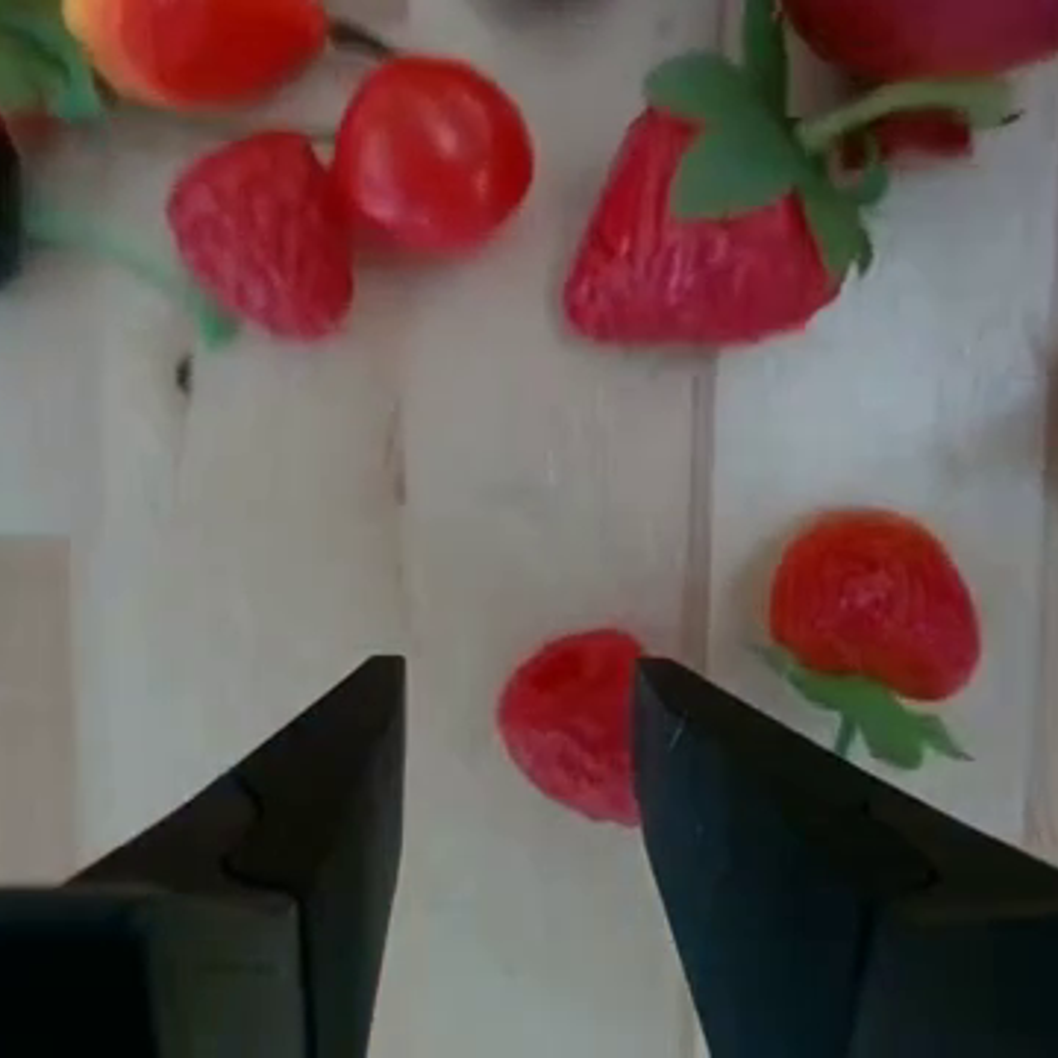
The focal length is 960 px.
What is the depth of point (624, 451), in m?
0.14
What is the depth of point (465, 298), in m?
0.14
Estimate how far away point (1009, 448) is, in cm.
12.8
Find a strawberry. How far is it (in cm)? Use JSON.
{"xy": [871, 615], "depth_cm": 12.6}
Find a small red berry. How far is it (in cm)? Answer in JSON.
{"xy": [574, 724], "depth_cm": 12.7}
